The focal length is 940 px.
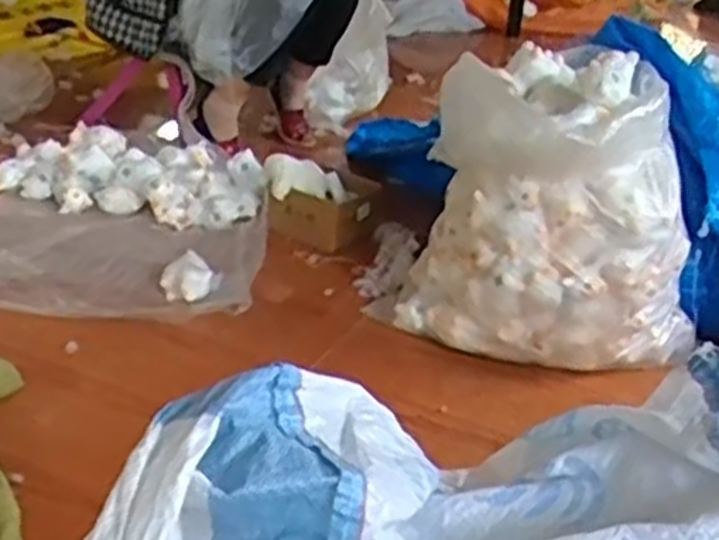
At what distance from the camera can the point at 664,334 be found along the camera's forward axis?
1492mm

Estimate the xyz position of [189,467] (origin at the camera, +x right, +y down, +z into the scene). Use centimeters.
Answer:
(-12.2, 14.2, 68.7)

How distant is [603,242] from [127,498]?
873 millimetres

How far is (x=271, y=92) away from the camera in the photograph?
2.219 meters

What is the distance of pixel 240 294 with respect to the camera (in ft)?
5.100

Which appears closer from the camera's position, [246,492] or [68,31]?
[246,492]

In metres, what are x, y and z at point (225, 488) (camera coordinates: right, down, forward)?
(-0.098, 0.160, 0.696)

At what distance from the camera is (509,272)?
139.3 cm

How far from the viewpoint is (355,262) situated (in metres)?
1.755

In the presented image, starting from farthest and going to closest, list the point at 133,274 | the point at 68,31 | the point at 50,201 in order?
the point at 68,31 > the point at 50,201 > the point at 133,274

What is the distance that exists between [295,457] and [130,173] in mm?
1169

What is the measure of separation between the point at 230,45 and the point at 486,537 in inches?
50.56

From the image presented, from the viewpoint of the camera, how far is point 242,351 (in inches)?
58.63

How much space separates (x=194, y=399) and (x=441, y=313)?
80.1 centimetres

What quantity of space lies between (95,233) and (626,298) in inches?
37.35

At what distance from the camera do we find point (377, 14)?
207.0cm

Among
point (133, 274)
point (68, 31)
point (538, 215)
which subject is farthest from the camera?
point (68, 31)

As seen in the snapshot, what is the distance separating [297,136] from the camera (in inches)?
88.67

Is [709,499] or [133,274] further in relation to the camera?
[133,274]

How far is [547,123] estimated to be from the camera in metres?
1.294

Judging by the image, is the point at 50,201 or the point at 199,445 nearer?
the point at 199,445

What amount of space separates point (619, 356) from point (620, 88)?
0.416 metres

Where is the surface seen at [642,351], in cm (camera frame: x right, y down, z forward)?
(44.5, 12.8, 147.2)
